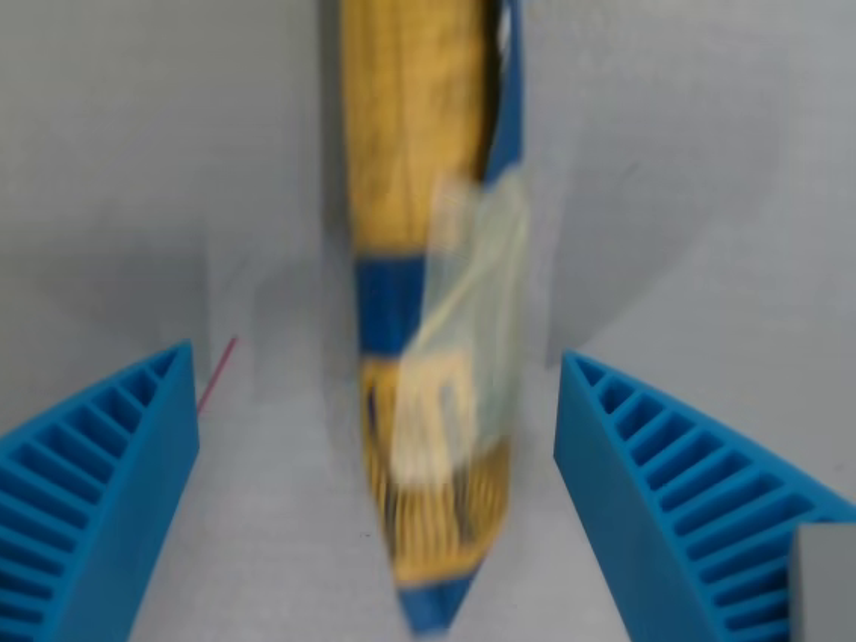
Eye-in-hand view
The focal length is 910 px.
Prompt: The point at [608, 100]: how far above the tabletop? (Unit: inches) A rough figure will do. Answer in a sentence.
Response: The point at [608, 100] is 0 in above the tabletop.

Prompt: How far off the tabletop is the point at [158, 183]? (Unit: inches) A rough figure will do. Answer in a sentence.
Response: Relative to the tabletop, the height of the point at [158, 183] is 0 in.

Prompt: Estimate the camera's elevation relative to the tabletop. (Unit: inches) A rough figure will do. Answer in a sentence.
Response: The camera is 8 in above the tabletop.

